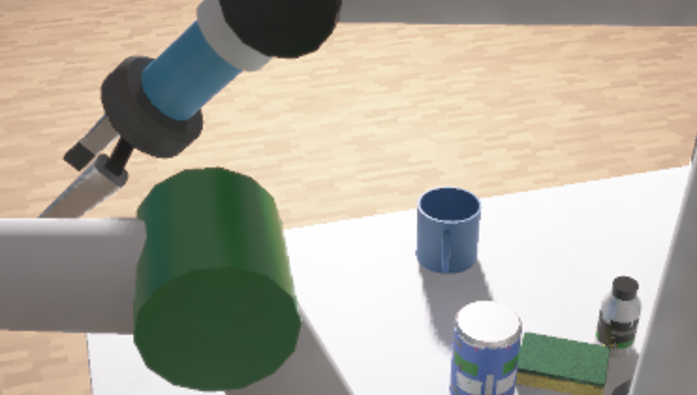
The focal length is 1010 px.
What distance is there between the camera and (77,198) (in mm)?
785

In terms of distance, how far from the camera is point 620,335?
1.158m

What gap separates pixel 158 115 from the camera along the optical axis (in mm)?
781

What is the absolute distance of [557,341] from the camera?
1.167m

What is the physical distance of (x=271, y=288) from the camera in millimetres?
592

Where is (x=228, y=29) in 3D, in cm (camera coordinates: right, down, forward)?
(-8.3, -11.6, 72.4)

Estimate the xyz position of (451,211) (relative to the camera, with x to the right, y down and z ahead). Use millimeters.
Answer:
(139, 19, 1359)

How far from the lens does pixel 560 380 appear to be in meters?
1.122

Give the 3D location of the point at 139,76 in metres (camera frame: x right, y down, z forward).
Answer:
(-0.158, -0.091, 0.790)

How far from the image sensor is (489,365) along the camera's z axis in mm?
1059

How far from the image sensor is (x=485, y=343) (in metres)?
1.045

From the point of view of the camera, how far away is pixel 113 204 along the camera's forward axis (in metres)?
2.568
